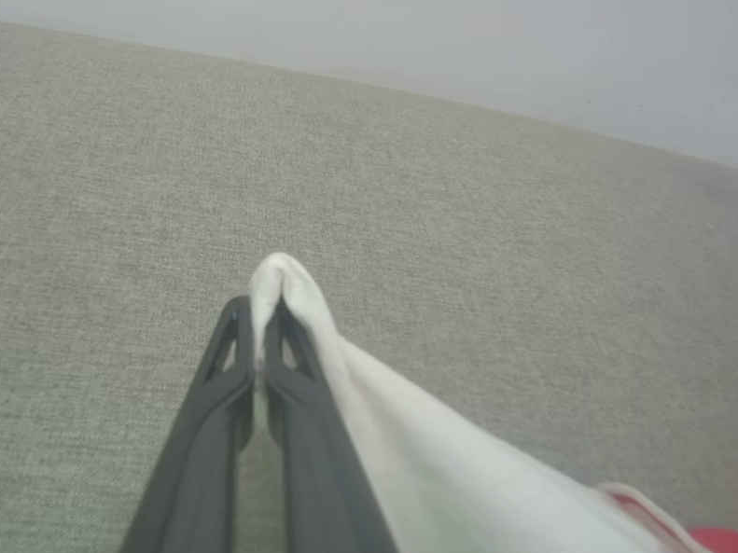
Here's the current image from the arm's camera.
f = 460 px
1. The spot at 568,403 and the pale wall at 341,30: which one is nearer to the camera?
[1] the pale wall at 341,30
[2] the spot at 568,403
2
2. From the spot at 0,103, how far is the spot at 136,214?
[1] 25 centimetres
[2] 17 centimetres
[3] 11 centimetres
[4] 8 centimetres
3
3. Tell me the distance from the viewpoint to the spot at 136,214.
[1] 26 centimetres
[2] 18 centimetres
[3] 39 centimetres
2
4. Figure out whether the spot at 326,103 or the spot at 0,103 is nearer the camera.
[1] the spot at 0,103
[2] the spot at 326,103
1
5. Where along the depth axis is the spot at 126,210, counting from the camera?
[1] 9 centimetres
[2] 18 centimetres
[3] 5 centimetres
[4] 2 centimetres
2
6. does the camera sit more than 30 centimetres from the spot at 552,359
[1] No
[2] Yes
1
7. Are the camera and the spot at 520,335 separated by more than 9 centimetres?
[1] No
[2] Yes
2
